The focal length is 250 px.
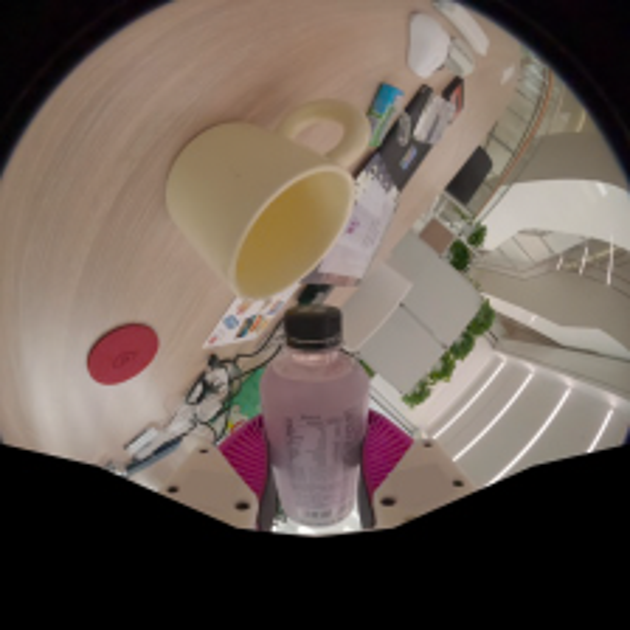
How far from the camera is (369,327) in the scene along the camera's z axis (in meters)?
1.019

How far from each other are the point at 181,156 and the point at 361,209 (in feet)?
0.962

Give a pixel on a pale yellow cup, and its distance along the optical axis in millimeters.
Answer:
(260, 203), 93 millimeters

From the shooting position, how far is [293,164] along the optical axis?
96 millimetres

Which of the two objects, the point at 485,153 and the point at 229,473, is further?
the point at 485,153

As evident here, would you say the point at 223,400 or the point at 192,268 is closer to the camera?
the point at 192,268

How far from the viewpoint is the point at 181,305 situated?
221 millimetres

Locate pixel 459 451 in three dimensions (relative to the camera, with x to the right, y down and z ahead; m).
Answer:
(3.564, 3.428, 4.581)

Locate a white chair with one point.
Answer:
(428, 46)

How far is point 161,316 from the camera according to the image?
8.14 inches

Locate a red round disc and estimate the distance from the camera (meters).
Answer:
[122, 352], 0.182 meters

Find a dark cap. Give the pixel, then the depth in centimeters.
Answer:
(316, 327), 9.9 centimeters

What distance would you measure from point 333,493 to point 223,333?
27.9 centimetres

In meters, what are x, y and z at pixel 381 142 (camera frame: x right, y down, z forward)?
(0.083, -0.220, 0.250)

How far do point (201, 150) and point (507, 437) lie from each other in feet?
19.929

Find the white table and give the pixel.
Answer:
(113, 170)

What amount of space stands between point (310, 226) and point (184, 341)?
0.212 metres

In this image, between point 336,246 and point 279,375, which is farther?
point 336,246

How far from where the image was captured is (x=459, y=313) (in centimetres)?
264.4

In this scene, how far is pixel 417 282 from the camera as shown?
9.167 ft

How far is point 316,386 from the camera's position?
9.5 cm

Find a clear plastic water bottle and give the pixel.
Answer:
[313,428]

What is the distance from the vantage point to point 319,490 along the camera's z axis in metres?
0.104
